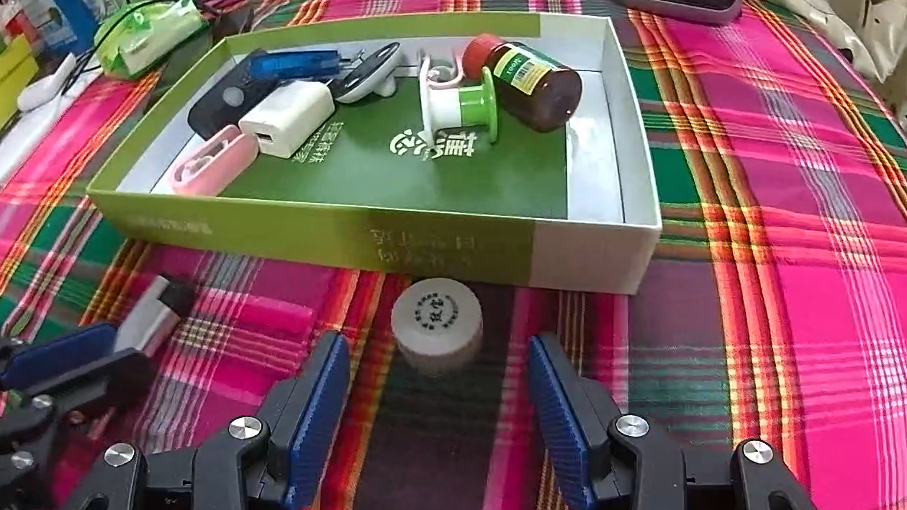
If they were matching objects, which would take up more pixels in this wrist-camera shot, the white cap located at (x=435, y=313) or the pink clip located at (x=227, y=155)? Return JSON. -> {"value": "the white cap"}
Seen from the camera, is the motion left or right when the hand shifts sideways from where the white cap located at (x=435, y=313) is to where the pink clip located at (x=227, y=155) is? Return JSON. -> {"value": "left"}
Would the white cap located at (x=435, y=313) need a longer hook than the pink clip located at (x=227, y=155) to pull it in to the camera? Return JSON. -> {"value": "no"}
If the image were flipped top to bottom before planning, on which side, left or right, would the pink clip located at (x=227, y=155) appear? Return JSON. -> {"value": "left"}
